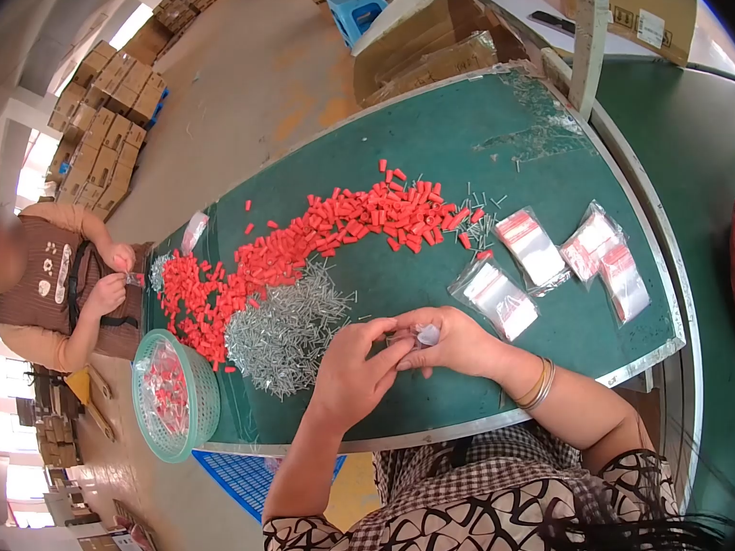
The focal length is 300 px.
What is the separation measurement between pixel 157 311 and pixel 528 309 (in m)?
0.835

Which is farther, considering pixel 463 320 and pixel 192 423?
pixel 192 423

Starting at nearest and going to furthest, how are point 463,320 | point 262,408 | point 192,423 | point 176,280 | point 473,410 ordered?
point 463,320 → point 473,410 → point 192,423 → point 262,408 → point 176,280

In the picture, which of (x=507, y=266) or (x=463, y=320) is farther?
(x=507, y=266)

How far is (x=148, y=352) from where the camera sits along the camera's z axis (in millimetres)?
504

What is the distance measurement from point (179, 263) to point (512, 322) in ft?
2.382

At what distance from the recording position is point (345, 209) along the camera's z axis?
46.2 cm

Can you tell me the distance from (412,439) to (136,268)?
94.0 cm

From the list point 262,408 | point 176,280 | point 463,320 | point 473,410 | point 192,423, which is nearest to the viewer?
point 463,320

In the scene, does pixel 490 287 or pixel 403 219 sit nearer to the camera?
pixel 490 287

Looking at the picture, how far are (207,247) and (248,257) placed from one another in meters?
0.171

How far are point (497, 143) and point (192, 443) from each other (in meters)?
0.721

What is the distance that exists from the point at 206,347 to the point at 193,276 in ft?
0.603

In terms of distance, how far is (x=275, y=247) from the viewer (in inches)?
20.28

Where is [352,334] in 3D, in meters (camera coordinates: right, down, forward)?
(-0.015, 0.060, 0.292)

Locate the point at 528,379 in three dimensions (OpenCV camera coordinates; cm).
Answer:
(17.2, 10.8, 26.5)

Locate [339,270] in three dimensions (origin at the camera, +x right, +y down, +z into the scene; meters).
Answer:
(-0.044, -0.008, 0.460)

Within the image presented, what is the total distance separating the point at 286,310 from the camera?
46.1cm

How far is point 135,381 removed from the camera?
1.614 ft

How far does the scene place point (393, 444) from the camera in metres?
0.363

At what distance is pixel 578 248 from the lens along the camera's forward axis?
0.309 metres

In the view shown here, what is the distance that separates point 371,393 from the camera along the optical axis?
0.287m

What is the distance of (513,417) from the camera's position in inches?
12.38
